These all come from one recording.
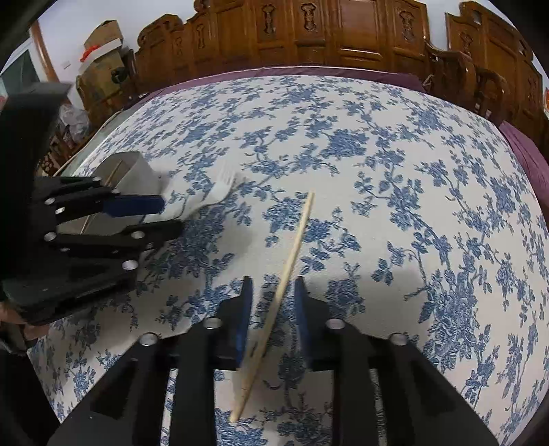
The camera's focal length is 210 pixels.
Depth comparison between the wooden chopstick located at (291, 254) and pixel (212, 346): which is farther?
The wooden chopstick located at (291, 254)
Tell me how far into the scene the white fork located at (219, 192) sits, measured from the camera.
Around 206 mm
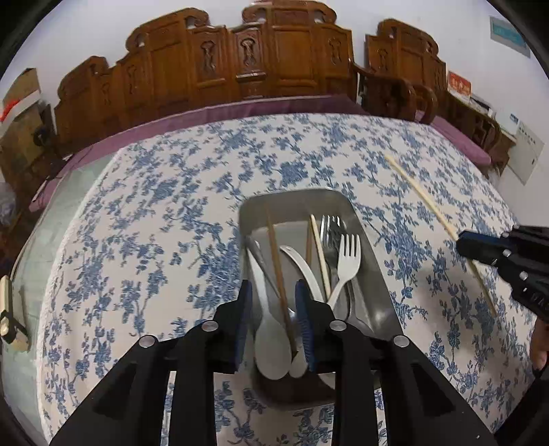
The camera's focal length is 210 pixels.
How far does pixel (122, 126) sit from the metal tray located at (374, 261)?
Around 1460 mm
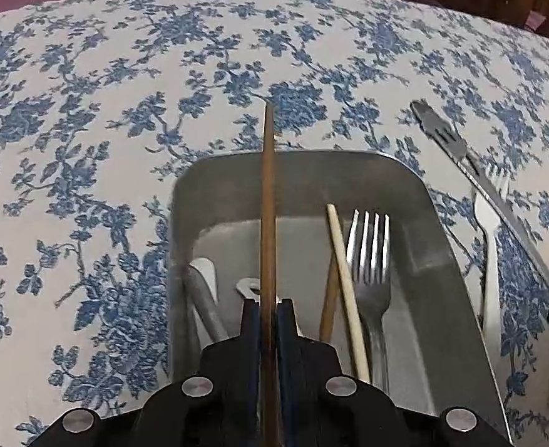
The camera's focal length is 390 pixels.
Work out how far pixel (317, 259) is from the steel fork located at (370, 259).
Around 30 mm
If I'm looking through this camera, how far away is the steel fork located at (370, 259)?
Around 209 mm
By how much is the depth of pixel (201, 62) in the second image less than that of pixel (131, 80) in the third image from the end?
331 mm
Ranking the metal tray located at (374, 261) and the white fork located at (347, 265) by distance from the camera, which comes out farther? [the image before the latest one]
The white fork
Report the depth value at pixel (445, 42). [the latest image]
Around 414 mm
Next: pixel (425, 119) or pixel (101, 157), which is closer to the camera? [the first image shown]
Pixel (425, 119)
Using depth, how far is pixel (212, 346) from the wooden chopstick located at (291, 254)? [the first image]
Around 102 mm
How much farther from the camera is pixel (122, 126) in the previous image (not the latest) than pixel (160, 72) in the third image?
630 mm
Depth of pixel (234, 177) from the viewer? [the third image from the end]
Around 218 mm
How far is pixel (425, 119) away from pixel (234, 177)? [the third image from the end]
Around 308 mm
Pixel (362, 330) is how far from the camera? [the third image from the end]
Around 118 mm
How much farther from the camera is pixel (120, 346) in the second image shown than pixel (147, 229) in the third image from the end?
41 mm
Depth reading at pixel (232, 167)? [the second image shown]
Around 361 mm
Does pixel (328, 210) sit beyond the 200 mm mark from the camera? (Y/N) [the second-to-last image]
Y
